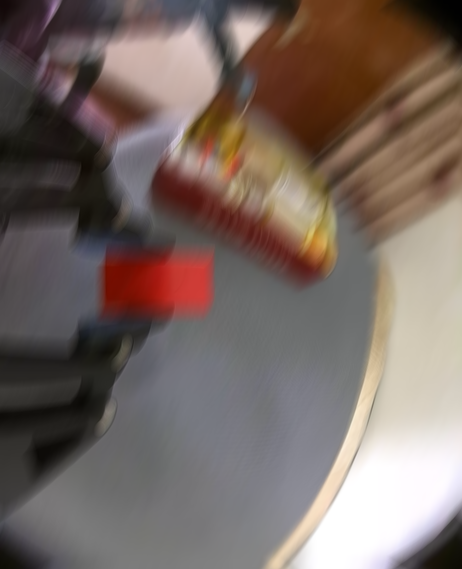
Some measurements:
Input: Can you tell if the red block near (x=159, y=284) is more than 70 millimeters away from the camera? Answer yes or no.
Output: Yes
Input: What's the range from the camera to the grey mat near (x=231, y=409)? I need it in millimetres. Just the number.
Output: 166
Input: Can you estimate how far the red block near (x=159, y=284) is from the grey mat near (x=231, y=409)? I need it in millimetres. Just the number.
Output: 130
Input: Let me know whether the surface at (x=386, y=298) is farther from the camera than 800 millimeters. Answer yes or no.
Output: No
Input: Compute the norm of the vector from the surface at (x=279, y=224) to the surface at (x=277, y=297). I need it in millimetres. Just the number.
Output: 92
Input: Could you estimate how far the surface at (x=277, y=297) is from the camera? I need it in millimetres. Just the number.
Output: 239
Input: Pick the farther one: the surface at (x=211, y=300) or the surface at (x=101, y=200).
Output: surface at (x=211, y=300)
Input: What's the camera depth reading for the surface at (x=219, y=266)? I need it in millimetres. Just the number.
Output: 214
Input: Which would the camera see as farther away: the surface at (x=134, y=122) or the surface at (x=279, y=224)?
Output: surface at (x=134, y=122)
